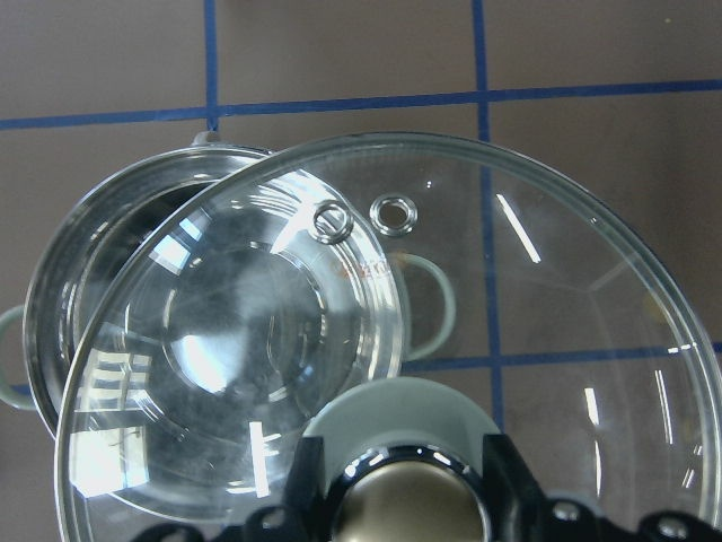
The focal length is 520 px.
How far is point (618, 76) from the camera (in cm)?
47.0
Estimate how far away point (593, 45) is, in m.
0.471
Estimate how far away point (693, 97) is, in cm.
47.0
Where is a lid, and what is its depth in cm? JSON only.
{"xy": [553, 347], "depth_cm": 45.2}
